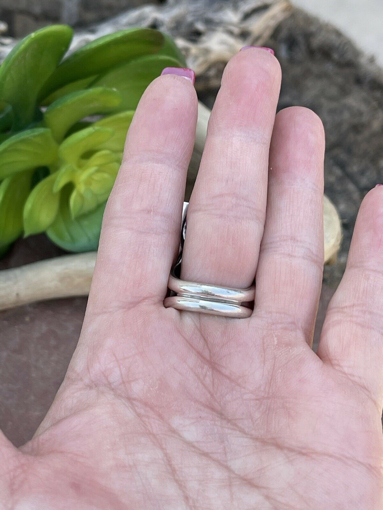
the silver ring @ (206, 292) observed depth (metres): 0.207
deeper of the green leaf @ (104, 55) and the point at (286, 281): green leaf @ (104, 55)
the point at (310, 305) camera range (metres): 0.212
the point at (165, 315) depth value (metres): 0.208
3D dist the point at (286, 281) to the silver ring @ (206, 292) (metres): 0.022
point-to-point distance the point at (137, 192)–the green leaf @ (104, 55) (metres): 0.058
